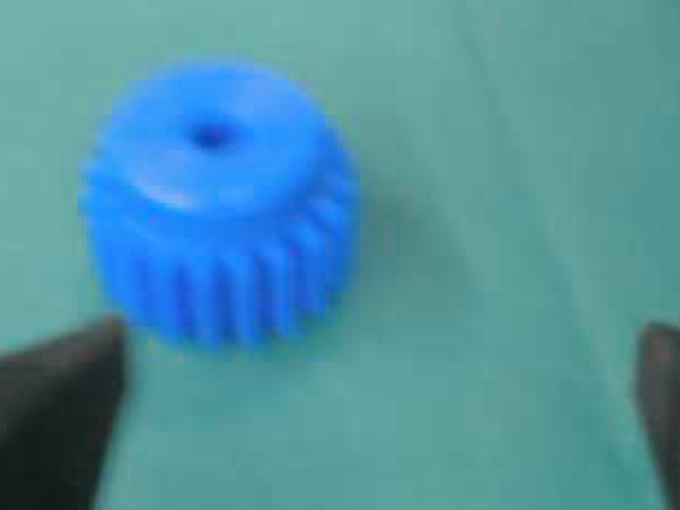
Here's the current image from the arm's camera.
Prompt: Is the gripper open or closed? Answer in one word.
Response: Open

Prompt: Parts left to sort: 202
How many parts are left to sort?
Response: 202 parts

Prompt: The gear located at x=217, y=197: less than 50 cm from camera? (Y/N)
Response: Y

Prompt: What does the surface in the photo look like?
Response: A plain green surface

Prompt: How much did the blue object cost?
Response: The photo can't show what it cost, so I can't tell.

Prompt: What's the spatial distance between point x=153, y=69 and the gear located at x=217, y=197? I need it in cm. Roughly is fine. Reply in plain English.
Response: I get 11 cm.

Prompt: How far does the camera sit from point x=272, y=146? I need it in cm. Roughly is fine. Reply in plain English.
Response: About 33 cm.

